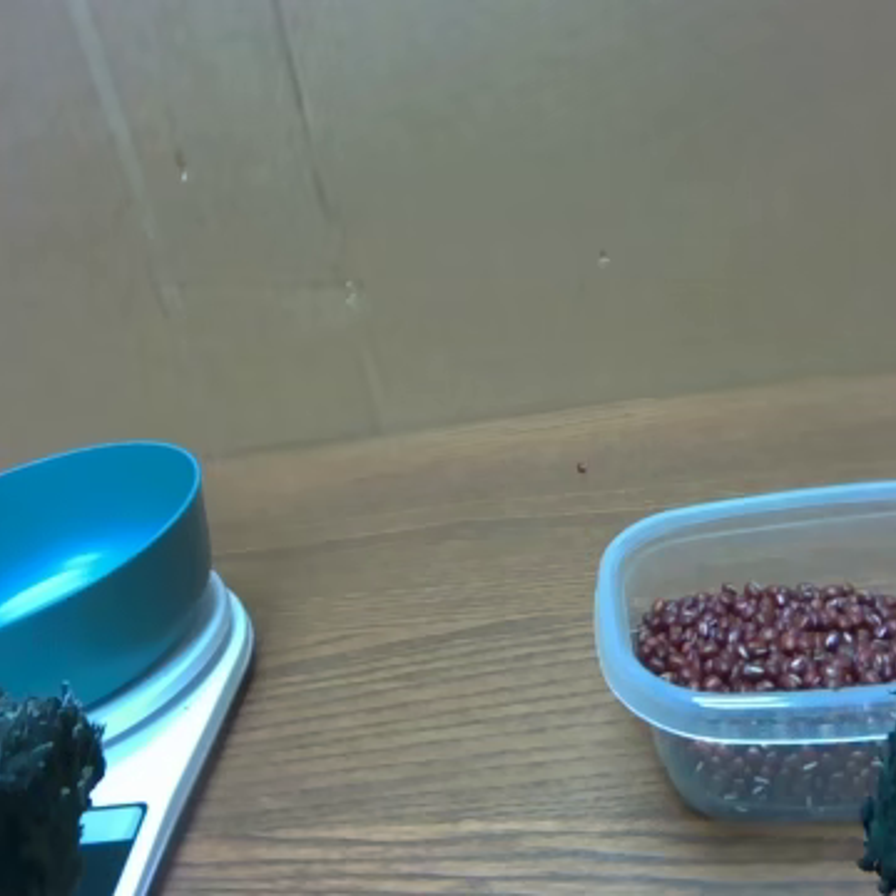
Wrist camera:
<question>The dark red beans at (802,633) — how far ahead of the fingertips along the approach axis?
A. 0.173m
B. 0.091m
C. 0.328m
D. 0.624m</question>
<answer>A. 0.173m</answer>
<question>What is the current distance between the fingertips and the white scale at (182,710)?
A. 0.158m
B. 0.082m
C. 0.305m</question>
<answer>C. 0.305m</answer>
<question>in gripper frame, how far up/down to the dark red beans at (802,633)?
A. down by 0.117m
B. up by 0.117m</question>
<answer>A. down by 0.117m</answer>
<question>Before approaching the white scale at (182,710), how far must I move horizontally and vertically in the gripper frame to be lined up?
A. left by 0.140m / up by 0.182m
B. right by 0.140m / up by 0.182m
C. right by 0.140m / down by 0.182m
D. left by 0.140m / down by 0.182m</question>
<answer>D. left by 0.140m / down by 0.182m</answer>
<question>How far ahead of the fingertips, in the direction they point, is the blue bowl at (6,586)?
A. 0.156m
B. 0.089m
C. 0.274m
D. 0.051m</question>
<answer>C. 0.274m</answer>
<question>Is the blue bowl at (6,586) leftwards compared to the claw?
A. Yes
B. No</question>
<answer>A. Yes</answer>
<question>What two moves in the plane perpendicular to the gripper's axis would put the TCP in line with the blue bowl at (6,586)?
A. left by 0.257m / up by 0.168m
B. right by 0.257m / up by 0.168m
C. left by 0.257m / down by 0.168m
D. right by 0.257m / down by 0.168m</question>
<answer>C. left by 0.257m / down by 0.168m</answer>
